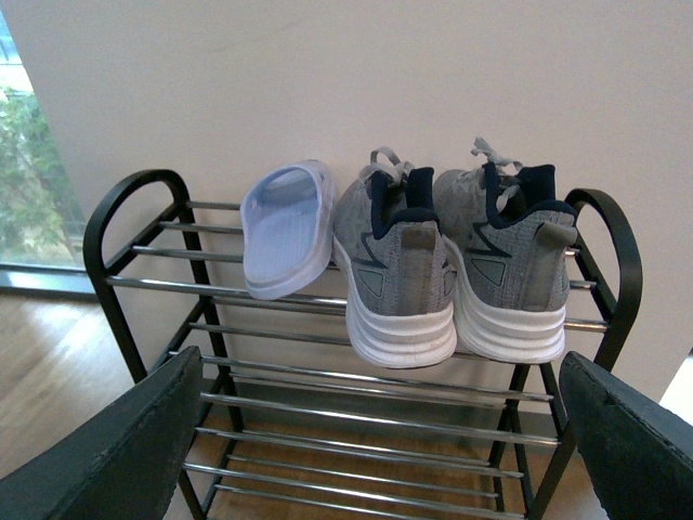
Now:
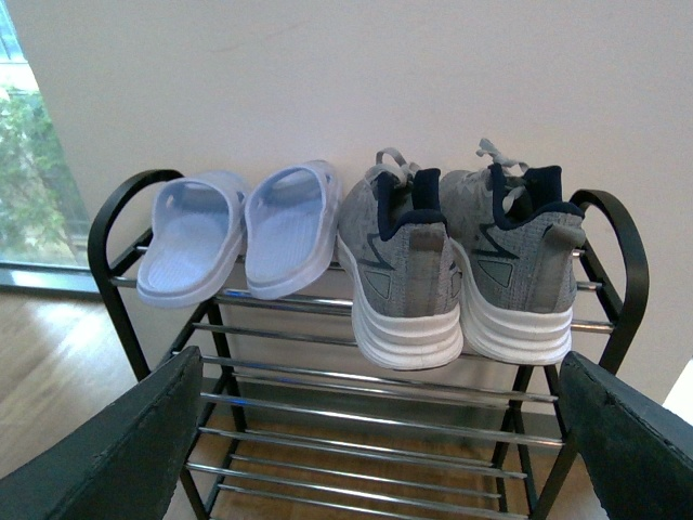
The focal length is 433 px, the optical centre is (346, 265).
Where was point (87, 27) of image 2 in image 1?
[82, 27]
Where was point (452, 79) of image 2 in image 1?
[446, 78]
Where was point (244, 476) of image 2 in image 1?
[241, 476]
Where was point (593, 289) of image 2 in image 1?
[588, 288]
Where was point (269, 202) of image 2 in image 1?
[263, 201]
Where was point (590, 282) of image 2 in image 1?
[585, 281]
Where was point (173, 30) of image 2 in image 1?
[168, 30]
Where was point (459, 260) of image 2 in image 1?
[453, 259]
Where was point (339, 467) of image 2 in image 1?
[336, 467]
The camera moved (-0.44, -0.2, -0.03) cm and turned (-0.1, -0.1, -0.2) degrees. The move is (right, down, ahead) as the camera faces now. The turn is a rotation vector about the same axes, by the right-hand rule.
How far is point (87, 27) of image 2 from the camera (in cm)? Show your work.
Same point in image 1: (82, 27)
Lens distortion: small
With the camera's turn undone = (82, 27) rotated by (0.1, 0.1, 0.2) degrees = (84, 25)
Parallax in x = 84 - 87 = -3 px, too small to triangulate
Depth by eye ≈ 49.1 cm
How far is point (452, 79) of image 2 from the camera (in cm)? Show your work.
Same point in image 1: (446, 78)
Lens distortion: small
With the camera's turn undone = (446, 78) rotated by (0.1, 0.1, 0.2) degrees = (448, 77)
Parallax in x = 448 - 452 = -4 px, too small to triangulate
Depth by eye ≈ 45.7 cm
